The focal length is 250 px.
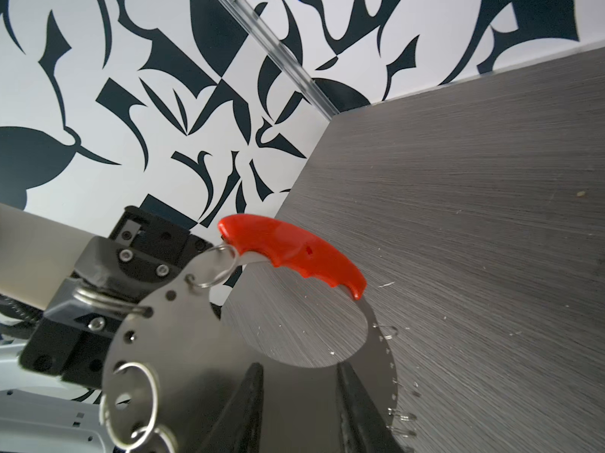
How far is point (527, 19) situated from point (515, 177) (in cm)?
21.7

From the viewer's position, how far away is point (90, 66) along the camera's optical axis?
1.739ft

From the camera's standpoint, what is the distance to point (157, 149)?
61.4cm

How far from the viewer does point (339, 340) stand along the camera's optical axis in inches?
13.98

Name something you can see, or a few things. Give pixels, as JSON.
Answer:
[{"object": "red-orange grip", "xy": [290, 251]}]

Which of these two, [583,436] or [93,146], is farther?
[93,146]

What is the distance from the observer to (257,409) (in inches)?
3.27

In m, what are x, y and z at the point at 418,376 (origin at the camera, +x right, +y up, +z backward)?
(0.119, -0.146, -0.261)

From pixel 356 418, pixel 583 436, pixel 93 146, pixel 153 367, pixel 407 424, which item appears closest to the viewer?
pixel 356 418

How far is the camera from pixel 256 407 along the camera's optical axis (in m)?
0.081

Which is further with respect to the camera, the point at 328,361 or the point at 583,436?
the point at 328,361

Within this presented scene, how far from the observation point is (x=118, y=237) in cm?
16.9

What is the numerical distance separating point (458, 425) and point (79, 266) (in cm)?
30.7

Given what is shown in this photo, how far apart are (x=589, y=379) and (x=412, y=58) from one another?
50.0cm

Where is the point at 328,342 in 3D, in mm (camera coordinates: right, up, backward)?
(37, -159, -366)

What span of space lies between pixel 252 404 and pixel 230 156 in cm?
68.8

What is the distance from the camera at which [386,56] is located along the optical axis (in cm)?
51.5

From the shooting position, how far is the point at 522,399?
20.1cm
